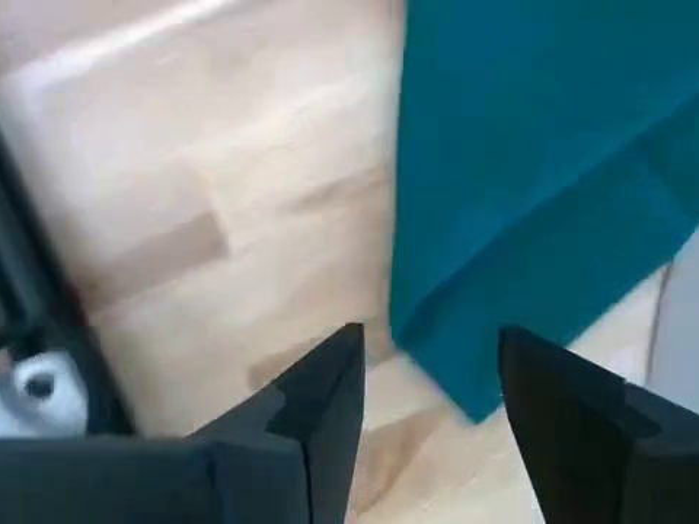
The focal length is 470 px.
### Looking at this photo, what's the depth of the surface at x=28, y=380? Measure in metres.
It's roughly 0.179 m from the lens.

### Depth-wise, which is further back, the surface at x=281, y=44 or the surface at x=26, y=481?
The more distant is the surface at x=281, y=44.

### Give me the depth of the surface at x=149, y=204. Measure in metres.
The camera is 0.196 m from the surface at x=149, y=204.

